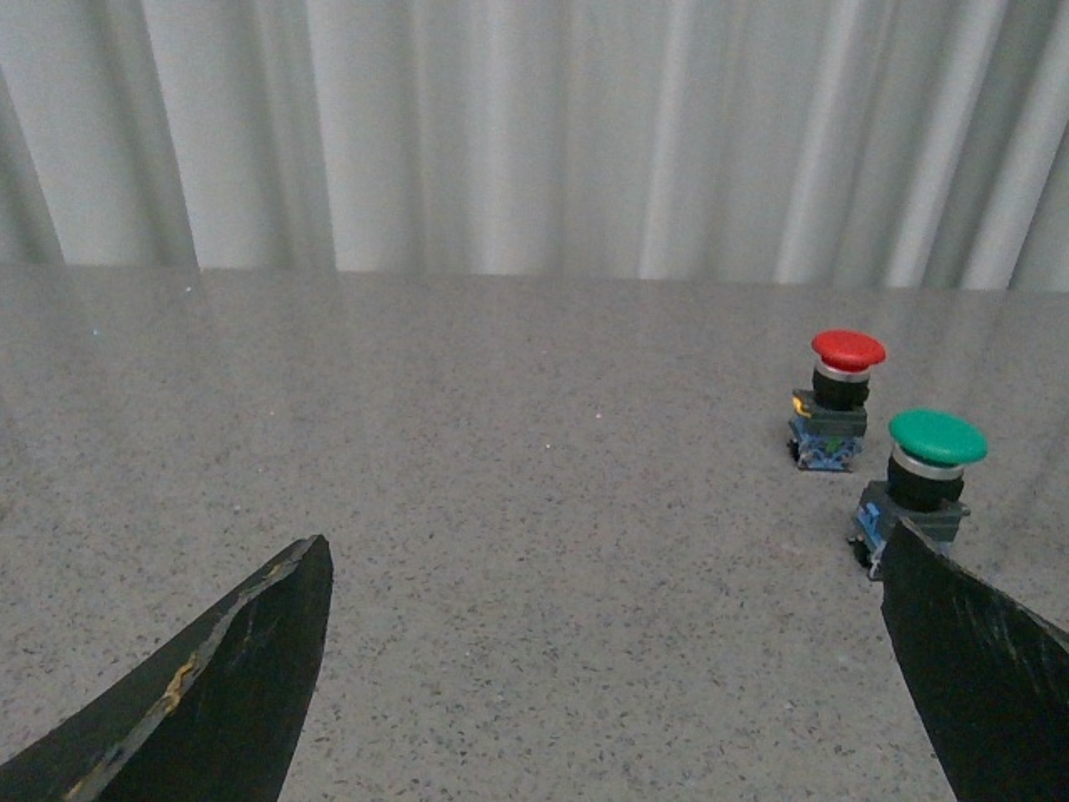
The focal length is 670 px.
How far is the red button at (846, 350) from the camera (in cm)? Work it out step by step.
True size ≈ 3.5 cm
Edge pixels: (815, 350), (884, 350)
Apparent size = 884 - 815 = 69 px
Distance from the camera = focal length × true size / apparent size = 670 × 3.5 / 69 = 34.0 cm
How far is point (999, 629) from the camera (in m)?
0.077
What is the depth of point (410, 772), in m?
0.223
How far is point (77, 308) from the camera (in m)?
0.597
